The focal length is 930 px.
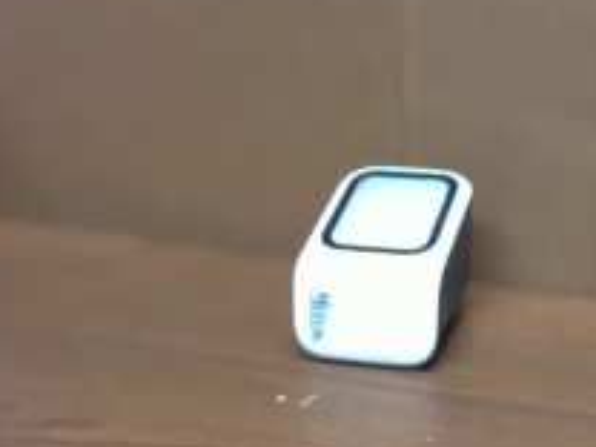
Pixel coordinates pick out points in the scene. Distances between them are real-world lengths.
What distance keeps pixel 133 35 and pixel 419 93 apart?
24.3cm

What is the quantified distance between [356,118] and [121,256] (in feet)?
0.734

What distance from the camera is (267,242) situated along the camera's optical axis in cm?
76.9

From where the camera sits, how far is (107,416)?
1.739 feet

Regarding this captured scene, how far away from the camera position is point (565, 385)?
20.09 inches

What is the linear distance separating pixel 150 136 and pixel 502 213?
11.95 inches

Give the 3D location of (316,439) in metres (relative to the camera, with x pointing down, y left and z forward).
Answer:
(0.112, -0.010, 0.485)

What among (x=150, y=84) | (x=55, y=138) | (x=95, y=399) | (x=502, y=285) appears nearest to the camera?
(x=95, y=399)

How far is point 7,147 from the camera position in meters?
0.893

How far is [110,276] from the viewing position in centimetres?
74.0

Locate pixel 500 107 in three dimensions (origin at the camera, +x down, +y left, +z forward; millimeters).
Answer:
(-79, -136, 628)

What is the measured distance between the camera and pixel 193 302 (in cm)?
67.7

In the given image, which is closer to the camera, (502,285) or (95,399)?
(95,399)

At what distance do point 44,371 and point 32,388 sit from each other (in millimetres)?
21

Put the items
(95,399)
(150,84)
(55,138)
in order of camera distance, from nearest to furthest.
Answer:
1. (95,399)
2. (150,84)
3. (55,138)

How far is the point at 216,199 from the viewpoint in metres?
0.784

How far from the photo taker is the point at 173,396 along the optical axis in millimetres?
548

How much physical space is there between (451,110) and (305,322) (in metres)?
0.189

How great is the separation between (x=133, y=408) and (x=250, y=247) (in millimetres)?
257

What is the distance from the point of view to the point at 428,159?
2.194 feet

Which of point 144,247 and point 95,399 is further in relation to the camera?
point 144,247

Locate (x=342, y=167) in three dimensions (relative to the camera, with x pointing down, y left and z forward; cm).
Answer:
(-4.1, -3.5, 71.1)
